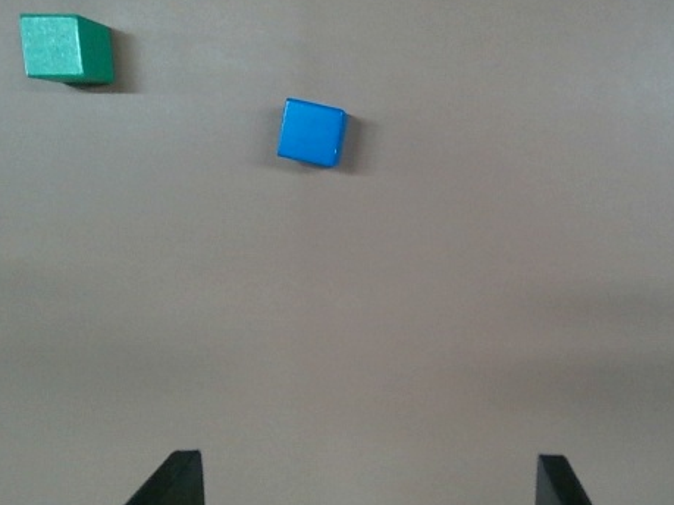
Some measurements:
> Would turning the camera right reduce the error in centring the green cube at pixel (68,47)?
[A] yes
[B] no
[B] no
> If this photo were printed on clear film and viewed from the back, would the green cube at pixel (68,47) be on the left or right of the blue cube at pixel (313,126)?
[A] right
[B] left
[A] right
